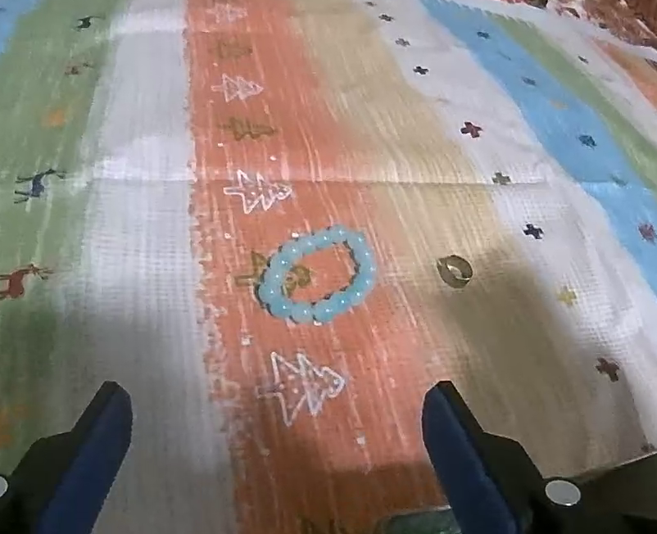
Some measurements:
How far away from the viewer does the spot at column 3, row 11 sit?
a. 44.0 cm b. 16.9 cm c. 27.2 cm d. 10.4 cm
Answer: a
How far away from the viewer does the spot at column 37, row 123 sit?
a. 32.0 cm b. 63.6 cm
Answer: a
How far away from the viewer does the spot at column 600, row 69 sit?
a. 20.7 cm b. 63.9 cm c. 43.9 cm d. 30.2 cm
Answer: b
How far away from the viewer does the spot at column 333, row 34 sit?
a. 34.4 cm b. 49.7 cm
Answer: b
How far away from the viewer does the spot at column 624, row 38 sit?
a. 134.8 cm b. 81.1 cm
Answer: b
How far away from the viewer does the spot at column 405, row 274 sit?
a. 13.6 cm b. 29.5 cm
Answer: b
